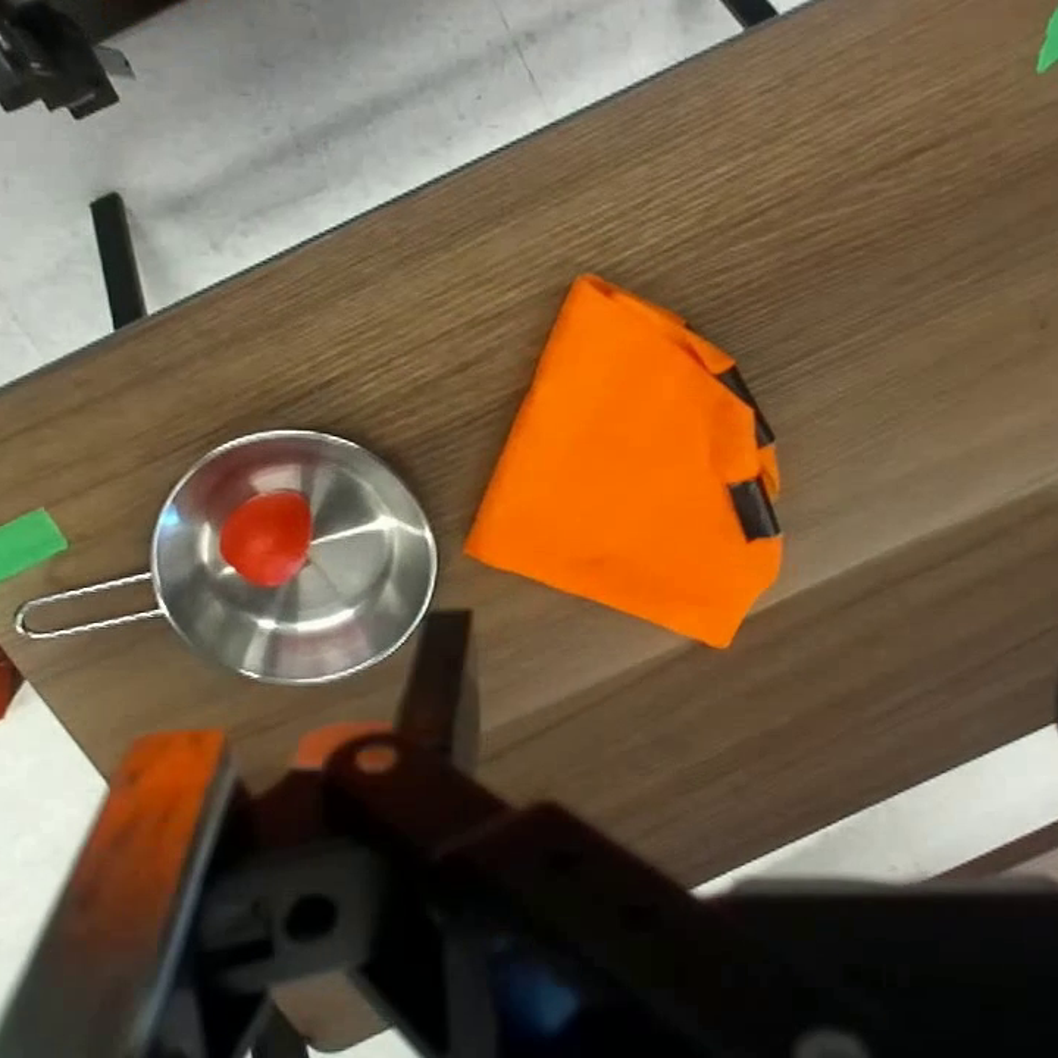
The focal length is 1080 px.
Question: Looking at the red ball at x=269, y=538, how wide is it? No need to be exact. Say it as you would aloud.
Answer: Forty-three millimetres

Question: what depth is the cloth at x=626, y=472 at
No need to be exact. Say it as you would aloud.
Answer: Five hundred sixty-four millimetres

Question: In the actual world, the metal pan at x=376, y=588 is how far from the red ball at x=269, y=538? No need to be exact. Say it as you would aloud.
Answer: Seventy-two millimetres

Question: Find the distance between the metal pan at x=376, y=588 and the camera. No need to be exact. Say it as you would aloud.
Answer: Five hundred seventy-one millimetres

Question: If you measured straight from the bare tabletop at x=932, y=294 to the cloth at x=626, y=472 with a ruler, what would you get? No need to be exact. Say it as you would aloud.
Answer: One hundred eighty-three millimetres

